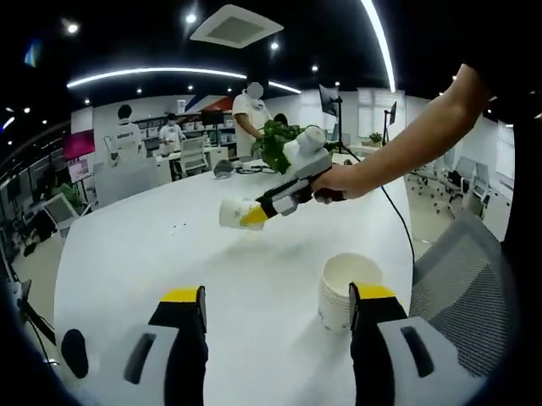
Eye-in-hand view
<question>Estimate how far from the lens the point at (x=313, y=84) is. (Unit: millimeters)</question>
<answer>4907 millimeters.</answer>
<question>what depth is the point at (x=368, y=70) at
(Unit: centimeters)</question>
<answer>339.9 centimeters.</answer>
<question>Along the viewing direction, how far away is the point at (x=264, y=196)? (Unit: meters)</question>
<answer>0.378 meters.</answer>
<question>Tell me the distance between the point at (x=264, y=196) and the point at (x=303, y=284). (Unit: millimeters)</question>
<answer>195 millimeters.</answer>
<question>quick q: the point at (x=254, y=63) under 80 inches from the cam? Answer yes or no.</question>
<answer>No.</answer>
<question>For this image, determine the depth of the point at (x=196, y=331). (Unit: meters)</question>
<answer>0.060 meters.</answer>
